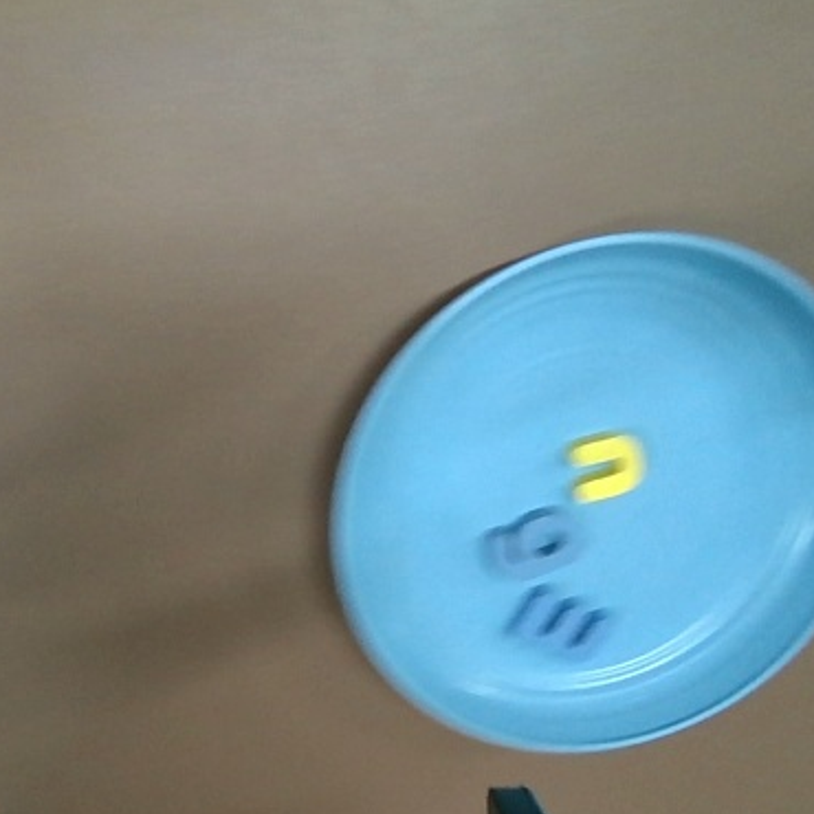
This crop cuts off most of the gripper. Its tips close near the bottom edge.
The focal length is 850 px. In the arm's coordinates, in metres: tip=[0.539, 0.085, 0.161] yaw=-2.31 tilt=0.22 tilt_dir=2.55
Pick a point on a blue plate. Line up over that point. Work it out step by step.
Blue plate: at (410, 599)
Spot straight below the gripper: (246, 506)
Error right in the picture ≈ 0.062 m
Error up in the picture ≈ -0.037 m
Picture right, in the arm's axes = (cos(yaw), sin(yaw)) = (cos(-2.31), sin(-2.31)) = (-0.674, -0.739)
Picture up, in the arm's axes = (-sin(yaw), cos(yaw)) = (0.739, -0.674)
Move = error right × picture right + error up × picture up = 0.062 × (-0.674, -0.739) + (-0.037) × (0.739, -0.674) = (-0.069, -0.021) m
Goal = tip + move = (0.539, 0.085) + (-0.069, -0.021) = (0.470, 0.064) m
Length of the move = √((-0.069)² + (-0.021)²) = 0.072 m
Lined up to begin with (within 0.02 m)? 0.072 ≥ 0.02, so no
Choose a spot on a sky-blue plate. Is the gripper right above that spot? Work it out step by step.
Sky-blue plate: at (553, 553)
Spot straight below the gripper: (246, 506)
Error right in the picture ≈ 0.118 m
Error up in the picture ≈ -0.021 m
Picture right, in the arm's axes = (cos(yaw), sin(yaw)) = (cos(-2.31), sin(-2.31)) = (-0.674, -0.739)
Picture up, in the arm's axes = (-sin(yaw), cos(yaw)) = (0.739, -0.674)
Move = error right × picture right + error up × picture up = 0.118 × (-0.674, -0.739) + (-0.021) × (0.739, -0.674) = (-0.095, -0.073) m
Goal = tip + move = (0.539, 0.085) + (-0.095, -0.073) = (0.444, 0.012) m
Length of the move = √((-0.095)² + (-0.073)²) = 0.120 m
Lined up (within 0.02 m)? 0.120 ≥ 0.02, so no
